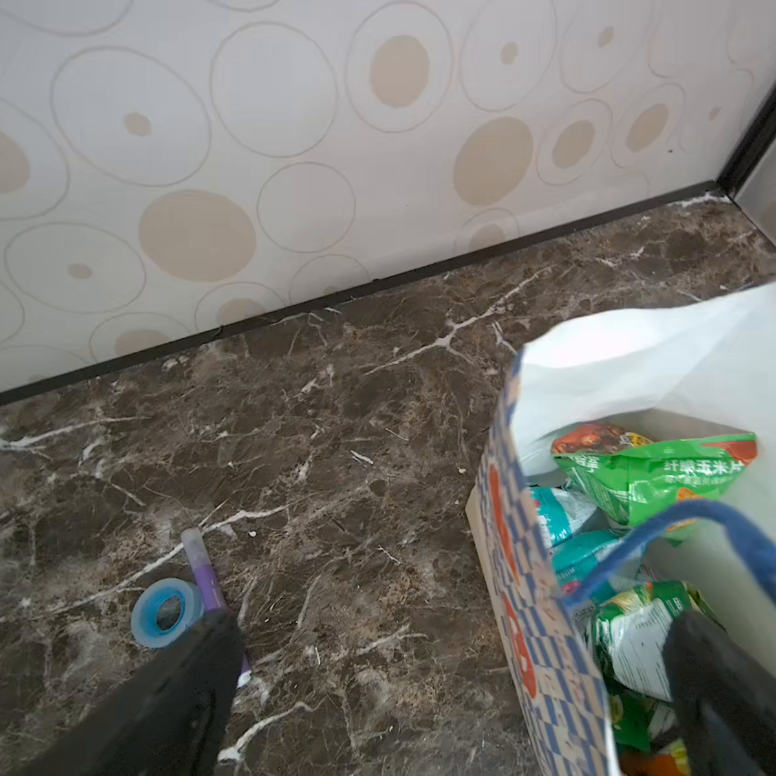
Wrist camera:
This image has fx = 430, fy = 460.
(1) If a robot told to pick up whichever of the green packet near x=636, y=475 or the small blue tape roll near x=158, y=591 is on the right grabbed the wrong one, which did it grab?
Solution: The small blue tape roll
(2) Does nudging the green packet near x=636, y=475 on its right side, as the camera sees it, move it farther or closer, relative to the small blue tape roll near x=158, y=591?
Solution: Closer
